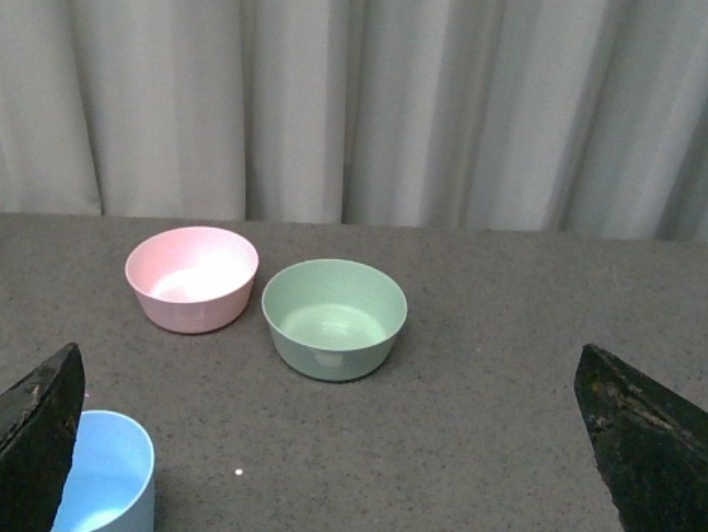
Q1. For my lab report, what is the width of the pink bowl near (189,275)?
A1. 0.115 m

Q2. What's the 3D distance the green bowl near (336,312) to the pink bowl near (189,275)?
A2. 0.154 m

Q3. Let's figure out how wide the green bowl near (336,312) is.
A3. 0.114 m

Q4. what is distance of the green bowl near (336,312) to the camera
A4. 0.544 m

